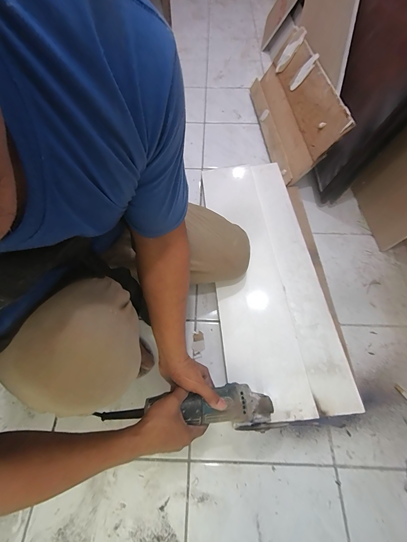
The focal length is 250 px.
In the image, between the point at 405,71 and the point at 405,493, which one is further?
the point at 405,71

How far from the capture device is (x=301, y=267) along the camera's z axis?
0.673 meters

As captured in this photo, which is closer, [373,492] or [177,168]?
[177,168]

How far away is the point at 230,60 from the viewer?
1265 millimetres

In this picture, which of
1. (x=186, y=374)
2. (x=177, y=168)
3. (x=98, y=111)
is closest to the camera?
(x=98, y=111)

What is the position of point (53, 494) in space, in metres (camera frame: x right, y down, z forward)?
(-0.189, 0.281, 0.313)

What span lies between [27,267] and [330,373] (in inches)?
23.13

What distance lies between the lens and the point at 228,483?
0.490 meters

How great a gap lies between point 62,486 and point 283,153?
1004 mm

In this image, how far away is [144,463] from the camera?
507mm

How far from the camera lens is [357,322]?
0.647 m

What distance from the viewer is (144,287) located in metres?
0.430

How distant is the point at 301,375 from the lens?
21.24 inches

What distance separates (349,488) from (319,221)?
670 millimetres

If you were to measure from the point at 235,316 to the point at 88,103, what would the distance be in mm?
528

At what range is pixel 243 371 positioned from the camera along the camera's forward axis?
1.842ft

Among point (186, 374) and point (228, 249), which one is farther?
point (228, 249)

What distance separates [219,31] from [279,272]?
1611 mm

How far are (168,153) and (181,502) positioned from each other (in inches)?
23.95

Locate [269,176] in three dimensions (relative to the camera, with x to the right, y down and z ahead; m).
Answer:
(0.220, -0.317, 0.836)

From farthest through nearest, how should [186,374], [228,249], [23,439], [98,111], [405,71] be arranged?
[405,71]
[228,249]
[186,374]
[23,439]
[98,111]

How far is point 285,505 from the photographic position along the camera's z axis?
47.2 centimetres

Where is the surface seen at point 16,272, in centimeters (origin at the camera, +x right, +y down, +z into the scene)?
(-15.2, 0.1, 20.2)
